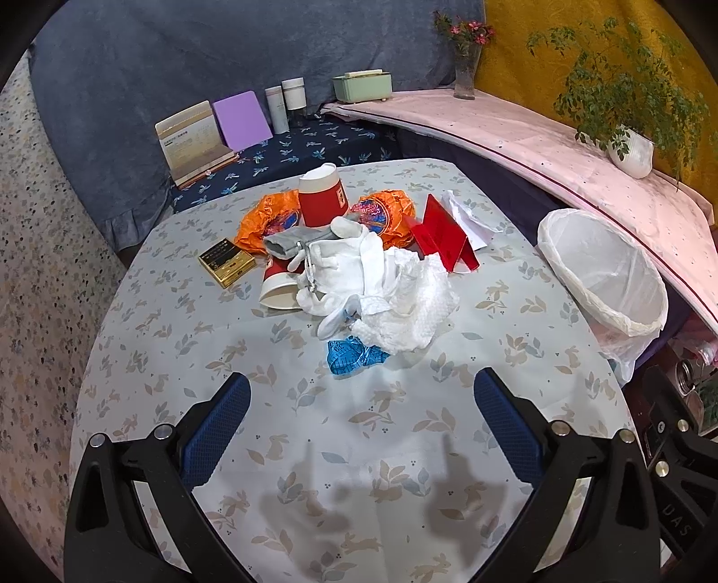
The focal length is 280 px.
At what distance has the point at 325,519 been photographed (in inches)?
5.99

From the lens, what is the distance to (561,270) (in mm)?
267

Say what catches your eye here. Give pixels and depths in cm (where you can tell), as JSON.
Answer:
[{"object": "table", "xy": [314, 471], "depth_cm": 17.9}, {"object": "red folded card", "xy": [444, 242], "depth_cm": 30.2}, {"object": "white bag", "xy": [606, 274]}, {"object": "gold box", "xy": [227, 263], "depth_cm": 33.8}, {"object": "blue wrapper", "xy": [352, 357], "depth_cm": 23.1}]

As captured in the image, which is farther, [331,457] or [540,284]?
[540,284]

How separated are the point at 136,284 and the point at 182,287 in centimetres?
13.7

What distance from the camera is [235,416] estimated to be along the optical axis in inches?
3.56

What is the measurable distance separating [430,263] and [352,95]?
2.804 feet

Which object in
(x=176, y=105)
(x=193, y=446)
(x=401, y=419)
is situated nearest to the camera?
(x=193, y=446)

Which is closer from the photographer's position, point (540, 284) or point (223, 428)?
point (223, 428)

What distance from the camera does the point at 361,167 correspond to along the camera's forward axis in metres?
0.51

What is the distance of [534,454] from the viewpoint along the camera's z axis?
5.8 cm

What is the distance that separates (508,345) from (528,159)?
41.9cm

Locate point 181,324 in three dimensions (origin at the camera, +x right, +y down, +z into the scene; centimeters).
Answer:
(-22.0, 4.0, 28.9)

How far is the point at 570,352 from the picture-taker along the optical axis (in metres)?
0.21

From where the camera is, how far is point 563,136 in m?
0.59

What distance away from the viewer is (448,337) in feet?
0.81

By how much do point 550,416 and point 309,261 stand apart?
0.25 metres

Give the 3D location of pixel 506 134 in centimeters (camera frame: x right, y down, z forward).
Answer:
(37.6, -40.2, 55.4)
